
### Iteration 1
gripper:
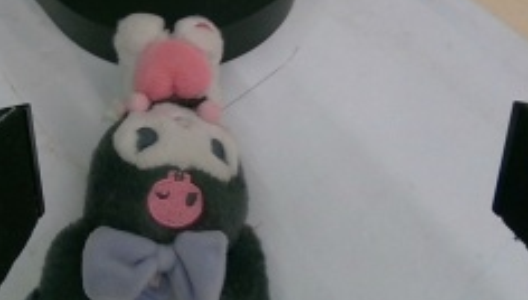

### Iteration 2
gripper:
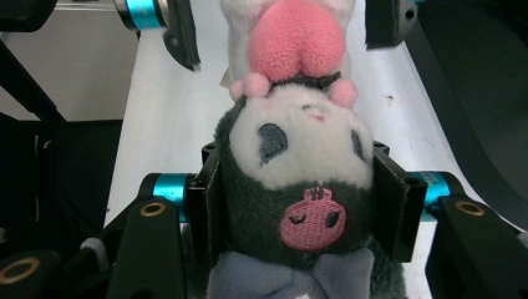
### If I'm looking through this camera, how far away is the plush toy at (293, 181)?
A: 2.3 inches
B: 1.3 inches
A: 2.3 inches

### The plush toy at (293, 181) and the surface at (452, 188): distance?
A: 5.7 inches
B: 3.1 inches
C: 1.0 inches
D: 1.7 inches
D: 1.7 inches

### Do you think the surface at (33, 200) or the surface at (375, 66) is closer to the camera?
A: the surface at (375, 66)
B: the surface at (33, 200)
A: the surface at (375, 66)

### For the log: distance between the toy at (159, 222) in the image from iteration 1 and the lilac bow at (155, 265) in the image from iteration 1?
0.5 inches

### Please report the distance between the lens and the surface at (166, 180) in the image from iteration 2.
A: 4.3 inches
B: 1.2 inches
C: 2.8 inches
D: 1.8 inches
C: 2.8 inches

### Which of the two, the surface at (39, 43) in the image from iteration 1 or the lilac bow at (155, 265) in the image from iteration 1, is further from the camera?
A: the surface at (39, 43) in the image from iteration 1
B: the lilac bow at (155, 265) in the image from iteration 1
A: the surface at (39, 43) in the image from iteration 1

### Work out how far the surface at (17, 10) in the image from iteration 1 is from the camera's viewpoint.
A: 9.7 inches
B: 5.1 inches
A: 9.7 inches

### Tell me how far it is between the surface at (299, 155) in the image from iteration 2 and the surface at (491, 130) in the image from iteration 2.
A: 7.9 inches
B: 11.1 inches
B: 11.1 inches

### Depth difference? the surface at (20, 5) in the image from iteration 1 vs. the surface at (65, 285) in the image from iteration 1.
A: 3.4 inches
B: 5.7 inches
A: 3.4 inches

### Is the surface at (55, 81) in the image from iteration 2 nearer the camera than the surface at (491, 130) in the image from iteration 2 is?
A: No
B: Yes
A: No

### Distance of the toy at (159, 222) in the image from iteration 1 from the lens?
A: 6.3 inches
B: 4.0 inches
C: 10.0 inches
A: 6.3 inches

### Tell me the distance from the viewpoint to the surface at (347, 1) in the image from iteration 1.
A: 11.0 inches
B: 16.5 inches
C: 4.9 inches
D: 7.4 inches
A: 11.0 inches

